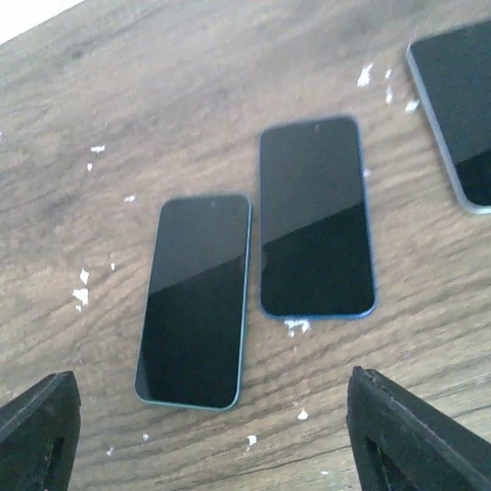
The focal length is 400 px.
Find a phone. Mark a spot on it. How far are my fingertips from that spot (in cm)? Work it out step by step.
Where the fingertips would meet: at (213, 395), depth ~ 9.5 cm
Phone: at (193, 324), depth ~ 26.4 cm
Forward = object depth - fingertip depth = 26.4 - 9.5 = 16.9 cm
Right of the fingertips ~ -1.2 cm
Down from the fingertips ~ 1.5 cm
Straight-line distance = sqrt(forward**2 + right**2 + down**2) = sqrt(16.9**2 + (-1.2)**2 + 1.5**2) = 17.0 cm
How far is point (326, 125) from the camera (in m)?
0.290
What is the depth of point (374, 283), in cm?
24.0
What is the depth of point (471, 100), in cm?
26.5
